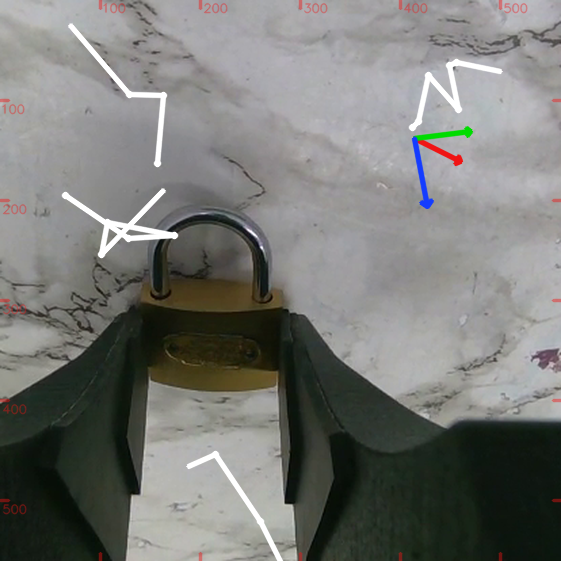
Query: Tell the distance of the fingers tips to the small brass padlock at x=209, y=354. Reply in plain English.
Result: Distance from the fingertips to the small brass padlock at x=209, y=354: 0.01m.
